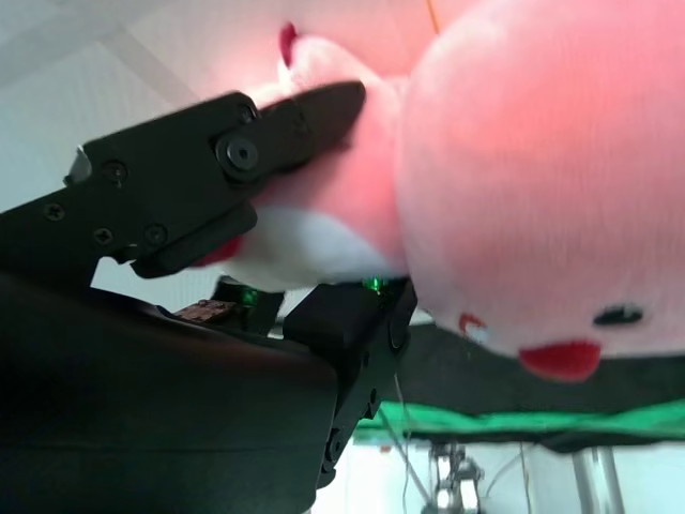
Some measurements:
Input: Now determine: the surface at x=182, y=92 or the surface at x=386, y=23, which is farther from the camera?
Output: the surface at x=182, y=92
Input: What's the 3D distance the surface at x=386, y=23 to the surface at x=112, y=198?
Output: 105mm
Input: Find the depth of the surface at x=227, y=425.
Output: 68mm
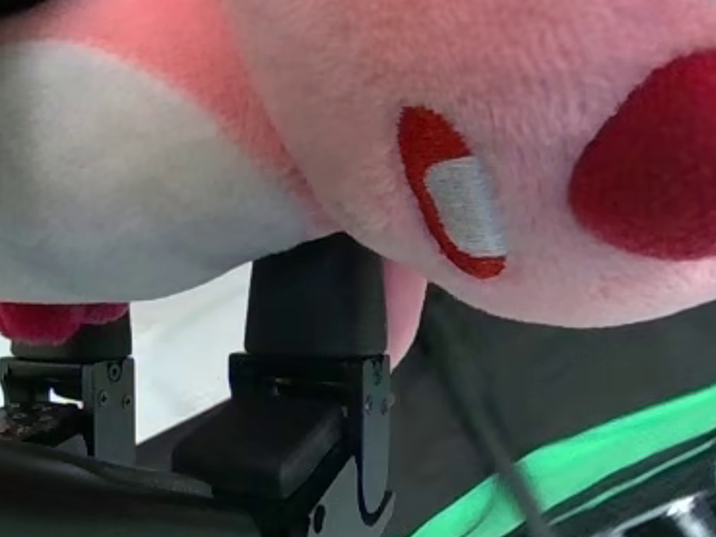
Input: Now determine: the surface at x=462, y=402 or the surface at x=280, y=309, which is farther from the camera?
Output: the surface at x=462, y=402
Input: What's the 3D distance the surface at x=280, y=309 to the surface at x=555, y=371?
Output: 669mm
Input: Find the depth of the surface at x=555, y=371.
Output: 763mm
